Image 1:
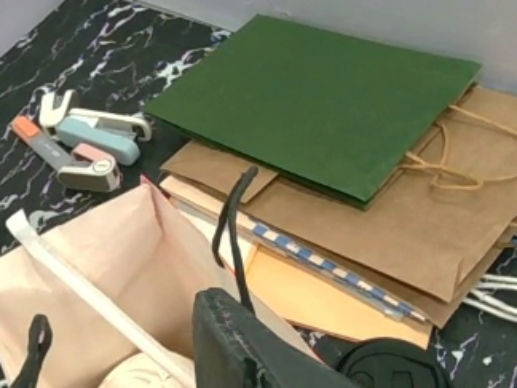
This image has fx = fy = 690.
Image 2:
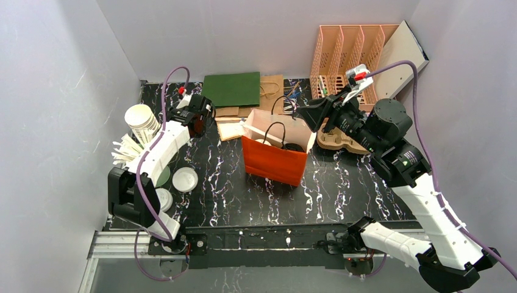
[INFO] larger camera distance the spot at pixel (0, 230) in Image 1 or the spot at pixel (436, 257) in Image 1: The spot at pixel (0, 230) in Image 1.
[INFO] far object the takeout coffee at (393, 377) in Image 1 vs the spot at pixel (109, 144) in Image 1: The spot at pixel (109, 144) in Image 1.
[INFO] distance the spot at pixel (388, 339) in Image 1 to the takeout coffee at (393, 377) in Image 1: 1.2 inches.
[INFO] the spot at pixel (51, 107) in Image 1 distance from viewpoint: 31.0 inches.
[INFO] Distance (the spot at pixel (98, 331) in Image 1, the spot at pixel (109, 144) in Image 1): 14.2 inches.
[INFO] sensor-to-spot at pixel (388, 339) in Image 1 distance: 21.8 inches.
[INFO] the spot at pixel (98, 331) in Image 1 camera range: 16.0 inches.
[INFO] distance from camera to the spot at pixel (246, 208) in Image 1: 25.6 inches.
